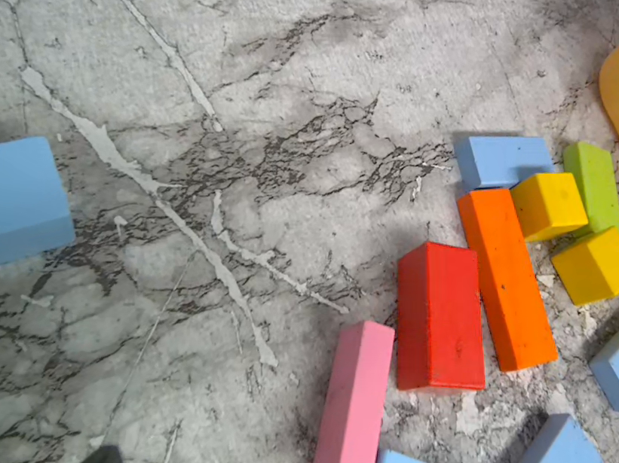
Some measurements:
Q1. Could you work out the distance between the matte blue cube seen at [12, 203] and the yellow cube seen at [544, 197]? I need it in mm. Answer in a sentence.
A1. It comes to 234 mm.

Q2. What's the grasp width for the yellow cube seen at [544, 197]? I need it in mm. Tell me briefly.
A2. 35 mm or so.

